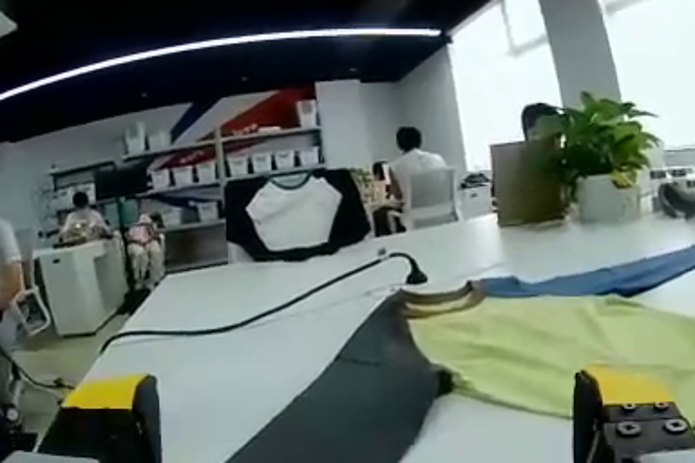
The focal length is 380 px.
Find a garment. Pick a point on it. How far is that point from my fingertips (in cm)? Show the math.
Where the fingertips would meet: pixel (361, 354), depth ≈ 12.4 cm
Garment: pixel (290, 214), depth ≈ 125.2 cm
Ahead = object depth - fingertip depth = 125.2 - 12.4 = 112.8 cm
Right of the fingertips ≈ -26.0 cm
Down from the fingertips ≈ -3.1 cm
Total distance = √(ahead² + right² + down²) = √(112.8² + (-26.0)² + (-3.1)²) = 115.8 cm
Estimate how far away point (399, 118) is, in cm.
577.1
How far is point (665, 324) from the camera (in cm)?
30.1
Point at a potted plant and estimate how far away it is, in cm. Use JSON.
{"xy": [596, 163], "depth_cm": 91.3}
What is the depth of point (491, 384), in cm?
28.9
